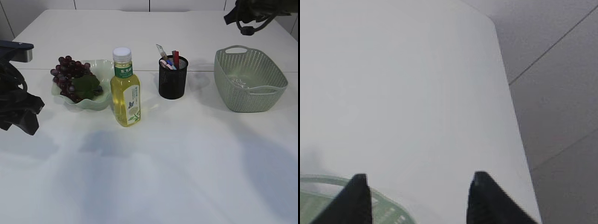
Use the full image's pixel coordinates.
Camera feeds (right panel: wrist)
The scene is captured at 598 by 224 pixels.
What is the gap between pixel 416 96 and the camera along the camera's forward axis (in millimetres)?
541

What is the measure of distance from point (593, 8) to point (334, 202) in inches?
31.29

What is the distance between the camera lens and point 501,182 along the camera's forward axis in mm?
537

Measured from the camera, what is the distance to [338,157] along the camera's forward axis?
0.40 metres

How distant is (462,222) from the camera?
17.73 inches

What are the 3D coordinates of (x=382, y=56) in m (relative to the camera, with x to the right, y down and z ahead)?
(-0.101, -0.084, 0.551)

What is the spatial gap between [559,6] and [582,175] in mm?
445

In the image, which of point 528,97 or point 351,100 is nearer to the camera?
point 351,100

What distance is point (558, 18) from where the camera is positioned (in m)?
0.80

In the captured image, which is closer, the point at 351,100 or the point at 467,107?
the point at 351,100

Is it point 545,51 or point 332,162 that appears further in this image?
point 545,51

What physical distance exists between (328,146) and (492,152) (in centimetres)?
26.1

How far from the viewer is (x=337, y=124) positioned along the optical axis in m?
0.43

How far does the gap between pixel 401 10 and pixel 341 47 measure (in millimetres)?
183

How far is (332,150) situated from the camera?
1.325 ft

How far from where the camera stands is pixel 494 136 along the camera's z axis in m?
0.59

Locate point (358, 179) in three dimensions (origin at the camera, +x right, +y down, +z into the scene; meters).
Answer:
(-0.028, 0.021, 0.111)
